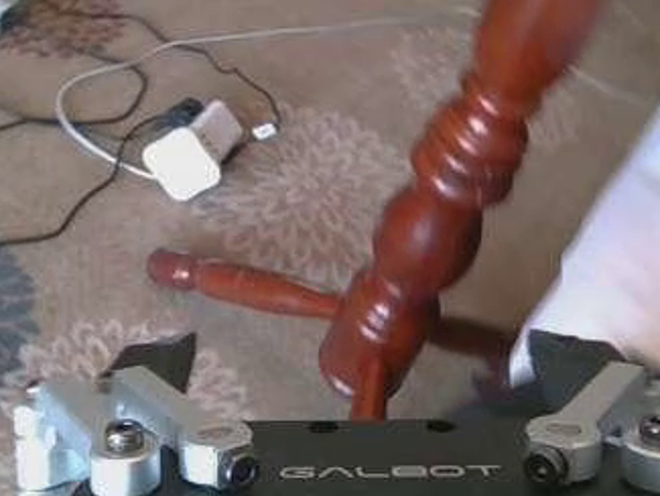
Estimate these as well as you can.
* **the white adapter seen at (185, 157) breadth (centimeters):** 9.8
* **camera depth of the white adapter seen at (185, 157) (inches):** 47.2
